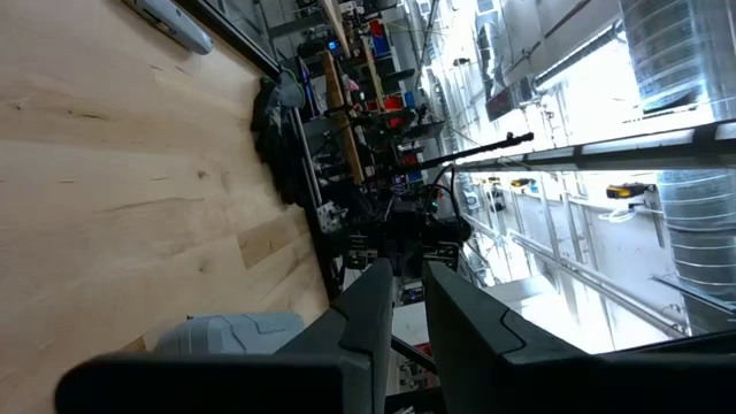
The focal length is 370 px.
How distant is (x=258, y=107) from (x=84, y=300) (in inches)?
16.51

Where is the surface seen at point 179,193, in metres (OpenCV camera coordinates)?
(-0.168, -0.015, 0.327)

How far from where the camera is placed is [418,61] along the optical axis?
192.64 inches

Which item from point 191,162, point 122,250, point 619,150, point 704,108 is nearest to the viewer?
point 122,250

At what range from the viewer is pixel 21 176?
19.4cm

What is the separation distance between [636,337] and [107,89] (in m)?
3.987

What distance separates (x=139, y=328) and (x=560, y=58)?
3.991 meters

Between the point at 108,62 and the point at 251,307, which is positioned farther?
the point at 251,307

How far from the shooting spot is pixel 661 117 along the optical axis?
2131 mm

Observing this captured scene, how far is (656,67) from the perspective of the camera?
78.70 inches

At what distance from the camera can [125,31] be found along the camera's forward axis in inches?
11.95

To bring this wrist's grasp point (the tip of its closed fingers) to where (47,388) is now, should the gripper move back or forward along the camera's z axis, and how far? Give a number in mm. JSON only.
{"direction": "forward", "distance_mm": 74}

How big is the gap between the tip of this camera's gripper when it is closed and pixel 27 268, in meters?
0.200

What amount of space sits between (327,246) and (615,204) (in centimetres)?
340.0

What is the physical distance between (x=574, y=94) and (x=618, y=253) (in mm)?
1478

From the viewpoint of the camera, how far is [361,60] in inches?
143.33

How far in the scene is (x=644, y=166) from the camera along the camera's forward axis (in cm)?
231.7

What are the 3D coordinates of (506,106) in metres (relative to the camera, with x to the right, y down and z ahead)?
(1.577, -1.212, 4.313)

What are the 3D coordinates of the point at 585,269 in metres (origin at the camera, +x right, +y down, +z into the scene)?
(2.185, 0.600, 3.760)

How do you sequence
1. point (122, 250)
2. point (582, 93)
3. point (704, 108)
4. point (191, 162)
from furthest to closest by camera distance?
point (582, 93), point (704, 108), point (191, 162), point (122, 250)

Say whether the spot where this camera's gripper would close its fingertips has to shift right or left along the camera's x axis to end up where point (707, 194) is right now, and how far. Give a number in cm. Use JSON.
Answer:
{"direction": "right", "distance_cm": 174.7}

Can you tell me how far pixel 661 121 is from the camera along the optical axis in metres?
2.146

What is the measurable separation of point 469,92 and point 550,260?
94.19 inches

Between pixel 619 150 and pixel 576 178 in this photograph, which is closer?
pixel 619 150

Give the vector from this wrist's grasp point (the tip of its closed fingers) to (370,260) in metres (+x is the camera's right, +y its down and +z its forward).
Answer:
(-0.010, 0.064, 0.516)

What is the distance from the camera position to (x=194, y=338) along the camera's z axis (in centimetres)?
24.8

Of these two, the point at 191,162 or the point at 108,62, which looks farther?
the point at 191,162
